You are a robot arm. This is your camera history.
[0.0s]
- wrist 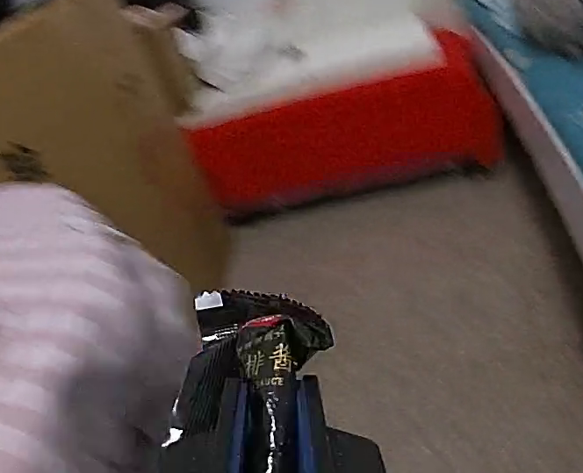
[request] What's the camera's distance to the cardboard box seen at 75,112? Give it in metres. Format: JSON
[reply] {"answer_m": 0.99}
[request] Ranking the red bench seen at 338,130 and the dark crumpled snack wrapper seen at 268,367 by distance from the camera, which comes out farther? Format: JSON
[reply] {"answer": "red bench"}
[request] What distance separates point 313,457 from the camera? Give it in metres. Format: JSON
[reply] {"answer_m": 0.09}
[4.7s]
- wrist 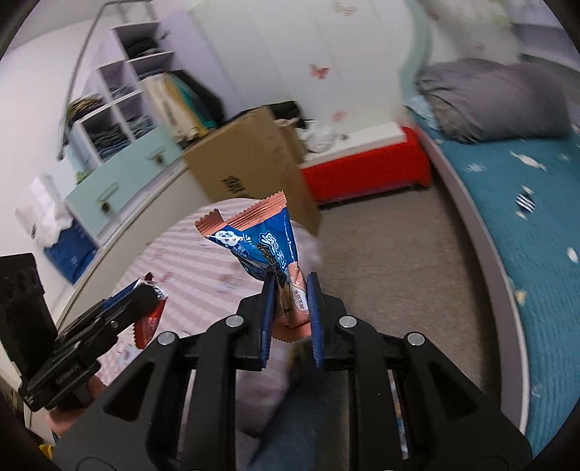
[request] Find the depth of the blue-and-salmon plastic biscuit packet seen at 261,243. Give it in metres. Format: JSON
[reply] {"answer_m": 0.11}
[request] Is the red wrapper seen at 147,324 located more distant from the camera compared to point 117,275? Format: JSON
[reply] {"answer": false}
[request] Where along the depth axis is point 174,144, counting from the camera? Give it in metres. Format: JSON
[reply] {"answer_m": 1.15}
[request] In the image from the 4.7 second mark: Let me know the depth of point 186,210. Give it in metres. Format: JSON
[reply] {"answer_m": 1.10}
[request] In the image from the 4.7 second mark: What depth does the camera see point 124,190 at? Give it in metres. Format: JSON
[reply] {"answer_m": 0.86}
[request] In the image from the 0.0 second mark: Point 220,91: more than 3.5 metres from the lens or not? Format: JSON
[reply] {"answer": false}
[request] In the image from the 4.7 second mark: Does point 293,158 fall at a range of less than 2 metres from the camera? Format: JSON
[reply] {"answer": true}
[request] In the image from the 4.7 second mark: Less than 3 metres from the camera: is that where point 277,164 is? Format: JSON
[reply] {"answer": true}
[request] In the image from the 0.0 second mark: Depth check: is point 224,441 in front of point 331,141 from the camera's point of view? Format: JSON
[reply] {"answer": true}
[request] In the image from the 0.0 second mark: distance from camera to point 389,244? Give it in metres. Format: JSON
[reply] {"answer_m": 1.34}
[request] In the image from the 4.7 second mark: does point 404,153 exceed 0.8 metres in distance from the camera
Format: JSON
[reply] {"answer": true}
